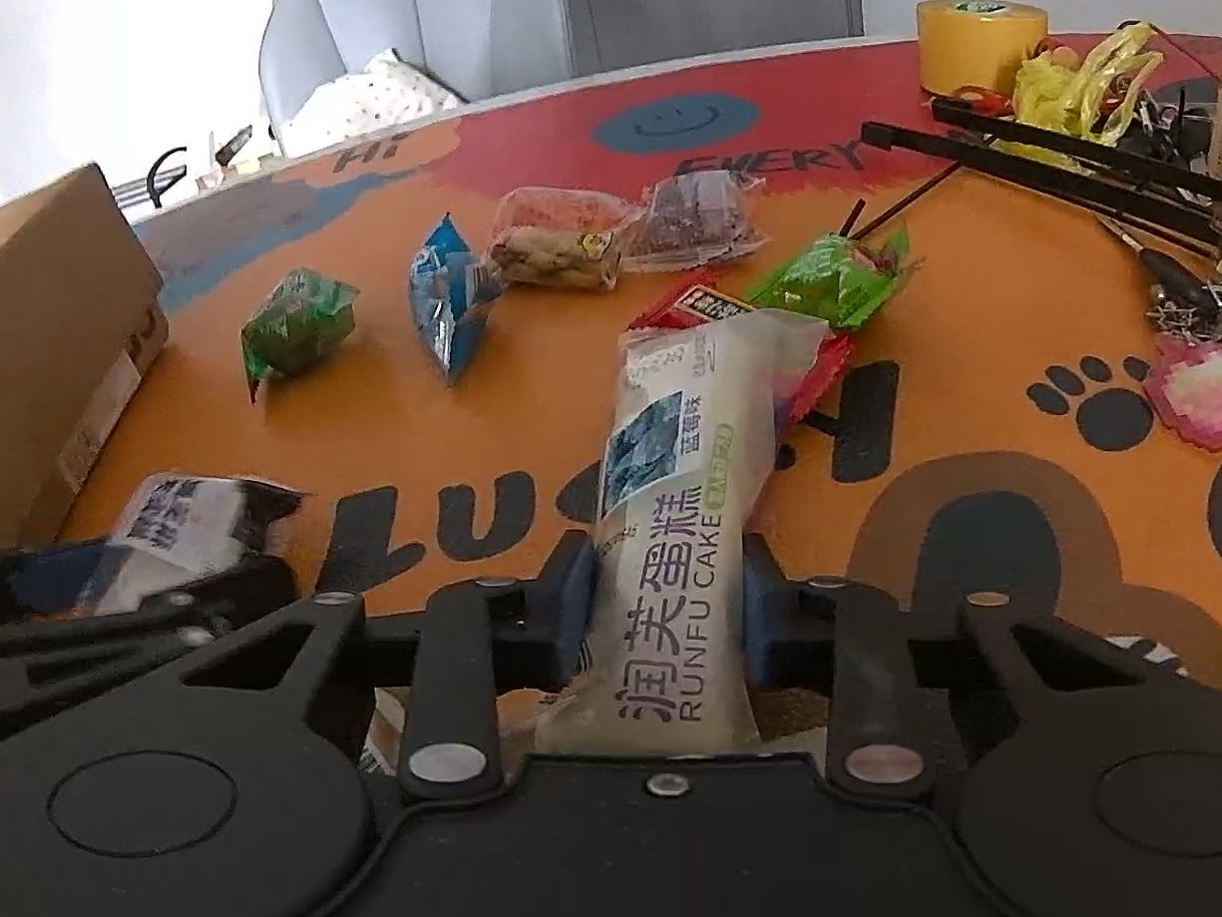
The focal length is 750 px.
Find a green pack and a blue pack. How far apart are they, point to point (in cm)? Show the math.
Green pack: pixel (298, 326), depth ≈ 25.5 cm
Blue pack: pixel (448, 301), depth ≈ 24.8 cm
Difference in the image plane ≈ 6.3 cm
Depth difference = 25.5 − 24.8 = 0.7 cm
Total distance = √(difference in the image plane² + depth difference²) = √(6.3² + 0.7²) = 6.3 cm
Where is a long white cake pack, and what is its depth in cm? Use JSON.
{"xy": [677, 451], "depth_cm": 14.2}
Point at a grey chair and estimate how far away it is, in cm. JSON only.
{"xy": [418, 12], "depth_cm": 98.1}
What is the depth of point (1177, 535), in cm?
15.8
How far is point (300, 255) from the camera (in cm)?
37.1
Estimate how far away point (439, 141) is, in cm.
47.3
